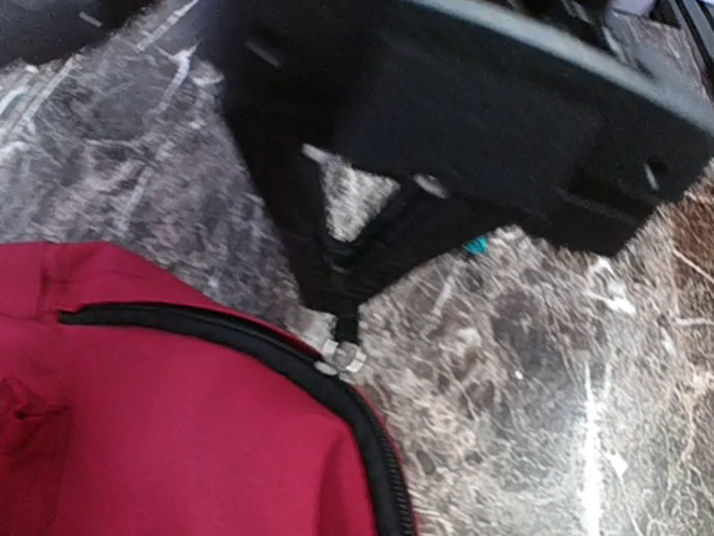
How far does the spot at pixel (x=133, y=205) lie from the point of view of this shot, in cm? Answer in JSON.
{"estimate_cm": 26.4}
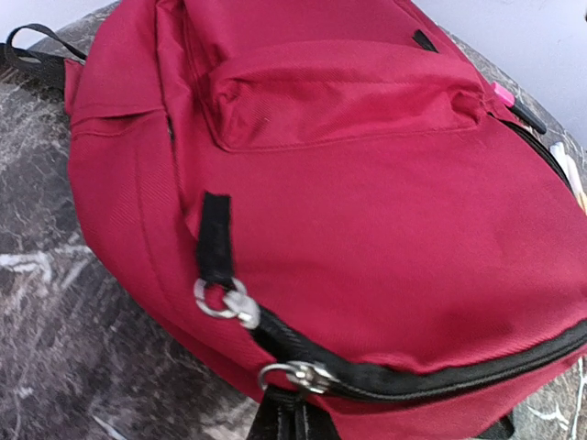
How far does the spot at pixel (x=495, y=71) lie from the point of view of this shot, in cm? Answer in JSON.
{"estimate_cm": 38.2}
